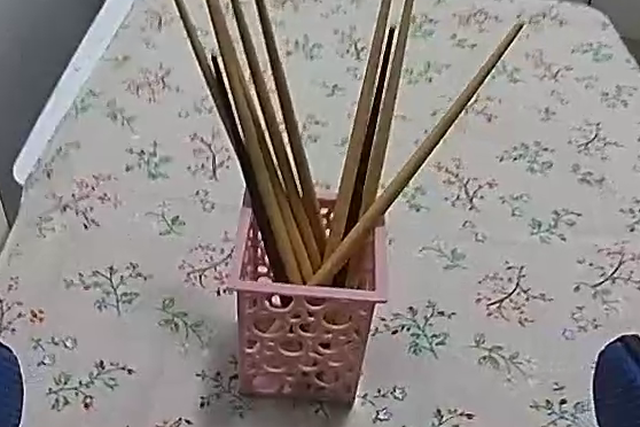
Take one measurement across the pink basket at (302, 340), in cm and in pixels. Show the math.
Actual size ~ 6.9 cm
Edges: (236, 296), (372, 320)
Apparent size = sqrt((372 - 236)**2 + (320 - 296)**2) = 138 px
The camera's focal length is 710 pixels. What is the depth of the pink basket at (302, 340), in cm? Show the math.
Depth = focal length * actual size / apparent size = 710 * 6.9 / 138 = 35.5 cm
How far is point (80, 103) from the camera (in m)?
0.606
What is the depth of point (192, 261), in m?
0.481
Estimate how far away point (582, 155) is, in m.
0.601
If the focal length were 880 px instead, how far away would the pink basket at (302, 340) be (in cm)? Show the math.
Depth = focal length * actual size / apparent size = 880 * 6.9 / 138 = 44.0 cm
